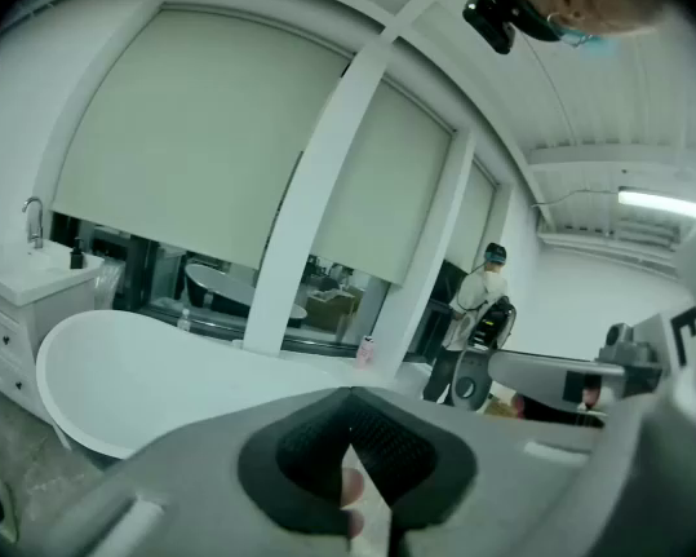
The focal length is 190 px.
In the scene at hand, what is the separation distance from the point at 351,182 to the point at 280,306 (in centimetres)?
85.1

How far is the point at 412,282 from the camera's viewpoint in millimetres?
1408

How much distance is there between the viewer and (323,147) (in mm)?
915

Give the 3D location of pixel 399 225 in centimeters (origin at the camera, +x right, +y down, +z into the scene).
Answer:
(36.7, -38.4, 135.2)

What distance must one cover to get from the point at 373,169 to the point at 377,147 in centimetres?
16.4

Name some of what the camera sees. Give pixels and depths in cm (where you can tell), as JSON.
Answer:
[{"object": "bathtub", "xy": [134, 368]}, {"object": "person", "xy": [483, 297], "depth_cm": 118.5}]

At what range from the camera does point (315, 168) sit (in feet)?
3.027

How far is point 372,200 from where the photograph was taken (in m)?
1.236

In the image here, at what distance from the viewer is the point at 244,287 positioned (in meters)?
1.745

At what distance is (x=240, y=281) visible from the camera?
5.647 feet

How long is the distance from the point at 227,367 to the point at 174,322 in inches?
20.85

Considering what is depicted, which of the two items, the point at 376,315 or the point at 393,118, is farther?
the point at 376,315

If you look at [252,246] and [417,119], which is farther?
[417,119]

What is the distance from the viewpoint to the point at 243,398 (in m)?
0.888

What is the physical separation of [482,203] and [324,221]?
5.609 ft

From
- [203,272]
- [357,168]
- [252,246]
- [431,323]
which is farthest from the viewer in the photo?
[431,323]

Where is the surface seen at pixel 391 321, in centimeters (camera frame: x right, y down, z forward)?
(34.3, 33.1, 146.6)

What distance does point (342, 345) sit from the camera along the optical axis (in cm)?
154.2
